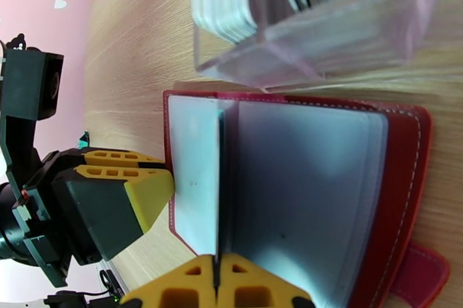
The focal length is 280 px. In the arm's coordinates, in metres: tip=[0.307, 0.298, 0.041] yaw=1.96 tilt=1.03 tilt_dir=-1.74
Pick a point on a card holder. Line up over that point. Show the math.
Card holder: pixel (400, 185)
Where the gripper would land: (274, 244)
Error right in the image ≈ 0.051 m
Error up in the image ≈ 0.032 m
Image right, in the arm's axes = (cos(yaw), sin(yaw)) = (cos(1.96), sin(1.96)) = (-0.379, 0.925)
Image up, in the arm's axes = (-sin(yaw), cos(yaw)) = (-0.925, -0.379)
Move = error right × image right + error up × image up = 0.051 × (-0.379, 0.925) + 0.032 × (-0.925, -0.379) = (-0.049, 0.035) m
New position = tip + move = (0.307, 0.298) + (-0.049, 0.035) = (0.258, 0.333) m
Length of the move = √((-0.049)² + 0.035²) = 0.060 m
Lined up before moving (within 0.02 m)? 0.060 ≥ 0.02, so no
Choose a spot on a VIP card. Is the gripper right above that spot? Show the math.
VIP card: pixel (197, 172)
Where the gripper would land: (274, 244)
Error right in the image ≈ -0.056 m
Error up in the image ≈ 0.024 m
Image right, in the arm's axes = (cos(yaw), sin(yaw)) = (cos(1.96), sin(1.96)) = (-0.379, 0.925)
Image up, in the arm's axes = (-sin(yaw), cos(yaw)) = (-0.925, -0.379)
Move = error right × image right + error up × image up = -0.056 × (-0.379, 0.925) + 0.024 × (-0.925, -0.379) = (-0.001, -0.061) m
New position = tip + move = (0.307, 0.298) + (-0.001, -0.061) = (0.306, 0.237) m
Length of the move = √((-0.001)² + (-0.061)²) = 0.061 m
Lined up (within 0.02 m)? 0.061 ≥ 0.02, so no
